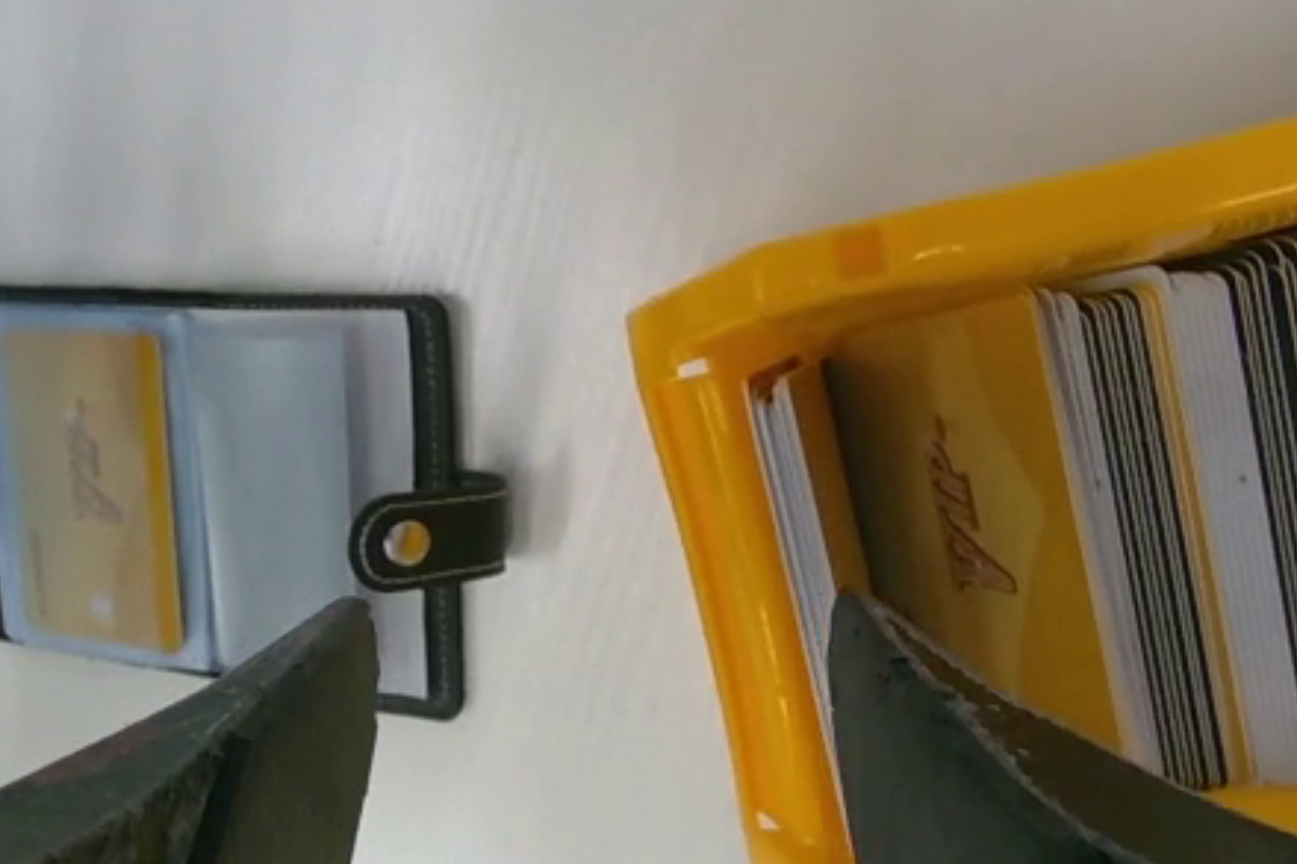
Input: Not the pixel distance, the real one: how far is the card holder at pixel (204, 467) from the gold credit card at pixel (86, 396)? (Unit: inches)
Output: approximately 1.6 inches
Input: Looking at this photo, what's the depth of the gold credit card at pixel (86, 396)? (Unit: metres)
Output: approximately 0.303 metres
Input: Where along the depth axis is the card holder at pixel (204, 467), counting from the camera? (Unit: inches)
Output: approximately 11.6 inches
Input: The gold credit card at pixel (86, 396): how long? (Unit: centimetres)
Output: approximately 8.5 centimetres
